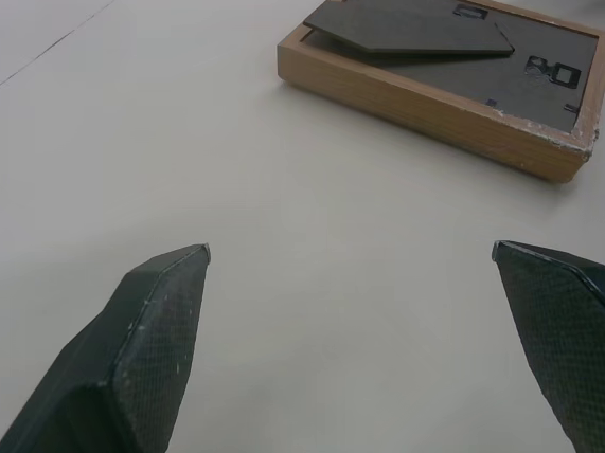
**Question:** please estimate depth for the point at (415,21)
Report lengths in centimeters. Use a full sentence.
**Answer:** The distance between the lens and the point at (415,21) is 25.7 centimeters.

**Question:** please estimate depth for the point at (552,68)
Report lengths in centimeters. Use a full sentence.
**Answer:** The distance between the lens and the point at (552,68) is 24.3 centimeters.

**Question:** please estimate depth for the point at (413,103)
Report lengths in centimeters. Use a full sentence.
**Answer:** The distance between the lens and the point at (413,103) is 22.6 centimeters.

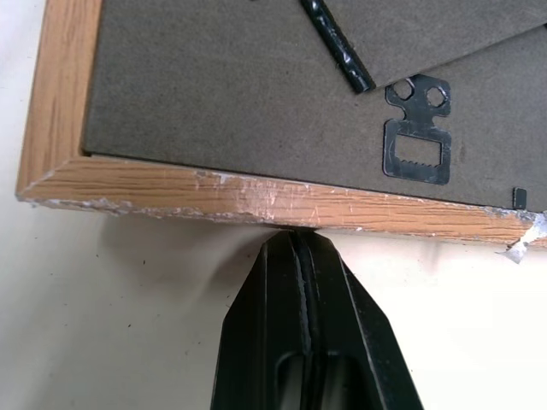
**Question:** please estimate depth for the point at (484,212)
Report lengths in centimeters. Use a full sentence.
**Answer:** The distance between the lens and the point at (484,212) is 9.4 centimeters.

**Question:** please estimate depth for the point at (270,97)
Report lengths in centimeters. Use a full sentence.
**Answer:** The distance between the lens and the point at (270,97) is 7.9 centimeters.

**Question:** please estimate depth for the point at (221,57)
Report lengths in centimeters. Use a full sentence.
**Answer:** The distance between the lens and the point at (221,57) is 7.5 centimeters.

